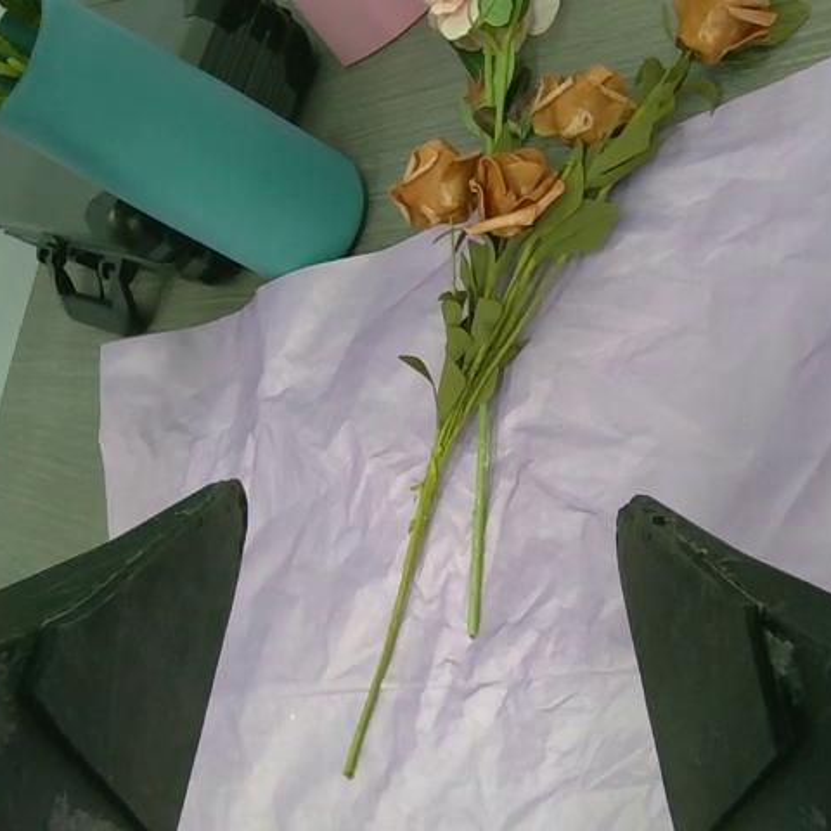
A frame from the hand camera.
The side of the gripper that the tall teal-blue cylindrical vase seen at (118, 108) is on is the left.
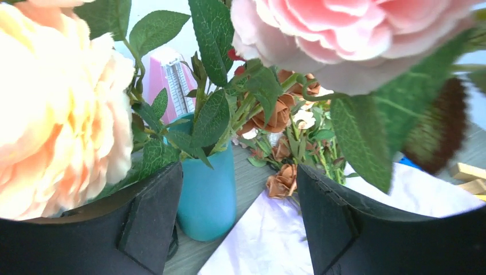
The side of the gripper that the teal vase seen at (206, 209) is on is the left.
